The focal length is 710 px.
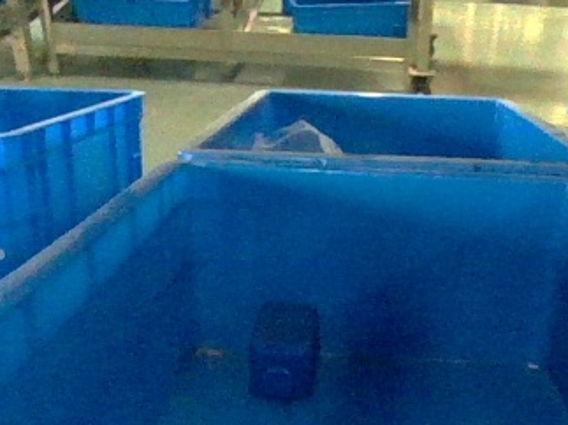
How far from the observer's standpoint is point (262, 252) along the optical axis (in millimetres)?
556

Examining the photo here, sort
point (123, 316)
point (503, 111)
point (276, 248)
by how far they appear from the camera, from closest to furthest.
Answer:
point (123, 316) < point (276, 248) < point (503, 111)

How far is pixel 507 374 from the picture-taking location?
525 millimetres

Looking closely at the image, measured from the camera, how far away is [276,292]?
22.08 inches

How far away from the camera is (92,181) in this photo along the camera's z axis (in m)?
0.849

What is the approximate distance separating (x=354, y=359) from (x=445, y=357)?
0.240 feet

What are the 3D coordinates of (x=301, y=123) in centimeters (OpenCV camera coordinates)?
(2.1, -9.7, 81.2)

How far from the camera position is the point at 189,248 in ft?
1.812

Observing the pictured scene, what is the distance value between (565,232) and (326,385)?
211 millimetres

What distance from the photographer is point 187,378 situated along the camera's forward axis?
1.744ft

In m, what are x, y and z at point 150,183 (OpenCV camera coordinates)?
(-0.085, -0.017, 0.475)

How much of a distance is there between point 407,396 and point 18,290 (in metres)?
0.302

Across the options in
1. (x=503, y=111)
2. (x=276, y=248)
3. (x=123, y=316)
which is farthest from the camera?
(x=503, y=111)

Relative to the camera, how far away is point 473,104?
0.962 m

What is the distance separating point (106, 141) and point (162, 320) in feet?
1.507

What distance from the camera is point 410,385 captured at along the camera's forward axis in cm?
51.5

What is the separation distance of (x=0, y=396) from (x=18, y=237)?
0.428 m

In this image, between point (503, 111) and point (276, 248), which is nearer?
point (276, 248)

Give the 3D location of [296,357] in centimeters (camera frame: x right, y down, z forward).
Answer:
(0.8, 10.2, 49.2)

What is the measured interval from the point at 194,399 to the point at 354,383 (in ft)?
0.384

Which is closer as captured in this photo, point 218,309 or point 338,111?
point 218,309

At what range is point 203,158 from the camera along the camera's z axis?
557mm

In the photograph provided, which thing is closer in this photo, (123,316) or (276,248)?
(123,316)
